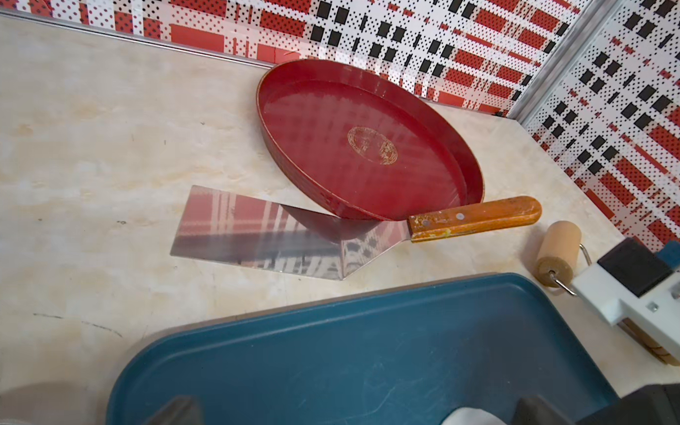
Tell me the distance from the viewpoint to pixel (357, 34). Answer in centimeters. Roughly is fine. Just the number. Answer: 56
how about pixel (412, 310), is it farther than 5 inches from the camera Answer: Yep.
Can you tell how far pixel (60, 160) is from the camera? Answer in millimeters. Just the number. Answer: 261
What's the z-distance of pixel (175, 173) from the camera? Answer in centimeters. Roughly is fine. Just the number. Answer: 29
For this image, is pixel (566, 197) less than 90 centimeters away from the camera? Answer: Yep.
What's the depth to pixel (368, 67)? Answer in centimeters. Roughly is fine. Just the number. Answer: 60
